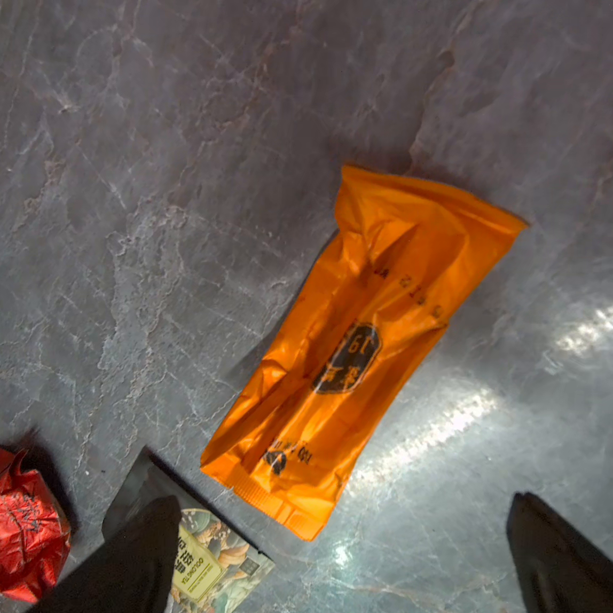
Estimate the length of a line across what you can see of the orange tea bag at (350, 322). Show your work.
True size ≈ 12.6 cm
Endpoints: (236, 493), (443, 185)
Size in pixels = √((443 − 236)² + (493 − 185)²) = 371 px
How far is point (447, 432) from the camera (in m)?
0.146
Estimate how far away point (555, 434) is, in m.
0.134
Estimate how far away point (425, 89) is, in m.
0.118
